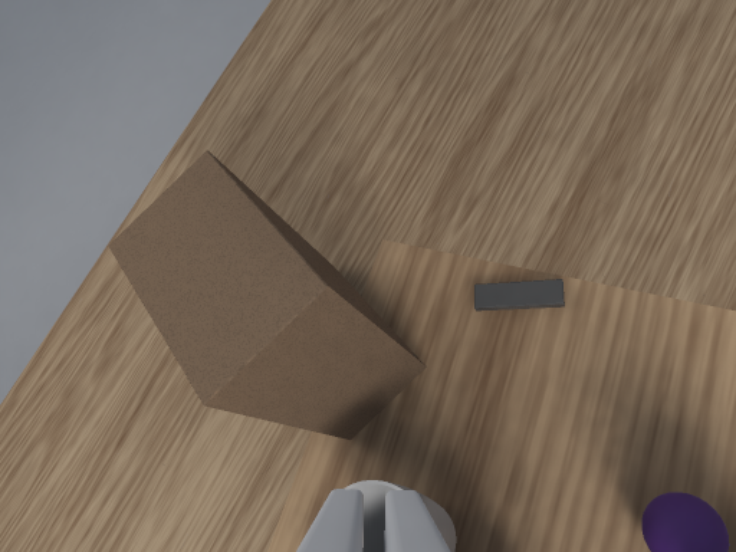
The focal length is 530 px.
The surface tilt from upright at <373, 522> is 7°.
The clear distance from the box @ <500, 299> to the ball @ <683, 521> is 0.133 m.
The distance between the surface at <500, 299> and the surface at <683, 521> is 0.176 m.
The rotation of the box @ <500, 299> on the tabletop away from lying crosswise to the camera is 4°.
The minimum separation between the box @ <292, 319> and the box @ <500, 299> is 0.058 m.
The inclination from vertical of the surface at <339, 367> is 0°.
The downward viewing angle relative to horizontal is 60°.
